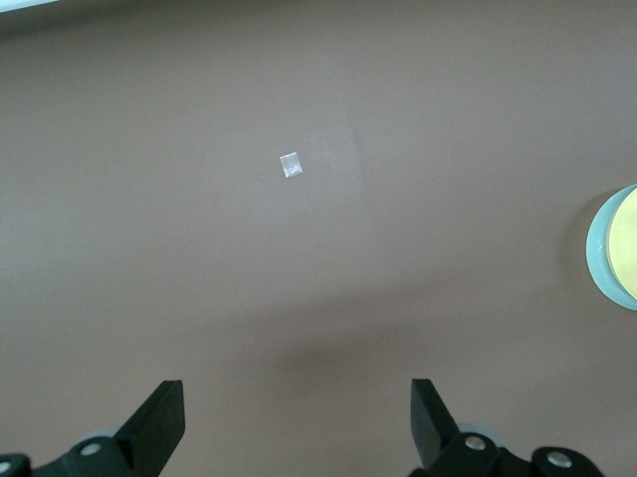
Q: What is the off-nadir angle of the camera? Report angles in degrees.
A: approx. 3°
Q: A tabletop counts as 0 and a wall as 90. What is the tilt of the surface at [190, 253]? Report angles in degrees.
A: approx. 0°
